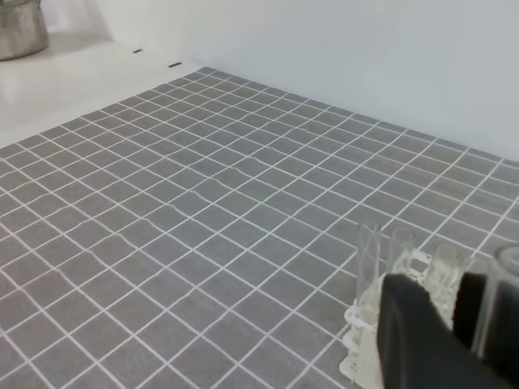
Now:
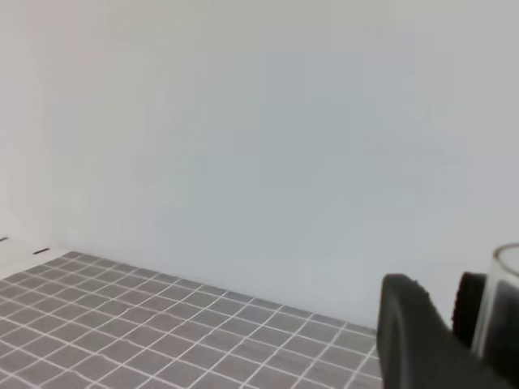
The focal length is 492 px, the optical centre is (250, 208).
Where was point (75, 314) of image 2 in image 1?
[224, 124]
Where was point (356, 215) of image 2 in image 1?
[502, 46]
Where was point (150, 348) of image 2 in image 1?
[292, 155]
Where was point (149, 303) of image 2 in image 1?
[284, 119]
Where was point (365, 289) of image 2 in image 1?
[494, 118]
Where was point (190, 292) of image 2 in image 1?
[320, 111]
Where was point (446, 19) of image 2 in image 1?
out of view
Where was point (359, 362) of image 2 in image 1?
[480, 181]
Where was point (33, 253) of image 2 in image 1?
[169, 66]
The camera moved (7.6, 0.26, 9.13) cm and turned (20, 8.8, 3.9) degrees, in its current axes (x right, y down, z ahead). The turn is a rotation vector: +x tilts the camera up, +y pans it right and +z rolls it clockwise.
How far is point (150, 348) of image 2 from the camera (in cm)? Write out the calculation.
Same point in image 1: (292, 155)
Lens distortion: small
With the camera's turn undone = (292, 155) rotated by (-20, -8.8, -3.9) degrees = (218, 329)
Parallax in x = 218 - 150 = 68 px
Pixels from centre = 218 - 250 = -32 px
Depth = (focal length * move right - pixels from centre * move ahead) / parallax = (492 * 7.6 - (-32) * 9.13) / 68 = (3739.2 - (-292.16)) / 68 = 4031.36 / 68 = 59.3 cm
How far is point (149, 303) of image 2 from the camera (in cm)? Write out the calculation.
Same point in image 1: (284, 119)
Lens distortion: small
With the camera's turn undone = (284, 119) rotated by (-20, -8.8, -3.9) degrees = (207, 293)
Parallax in x = 207 - 149 = 58 px
Pixels from centre = 207 - 250 = -43 px
Depth = (focal length * move right - pixels from centre * move ahead) / parallax = (492 * 7.6 - (-43) * 9.13) / 58 = (3739.2 - (-392.59)) / 58 = 4131.79 / 58 = 71.2 cm
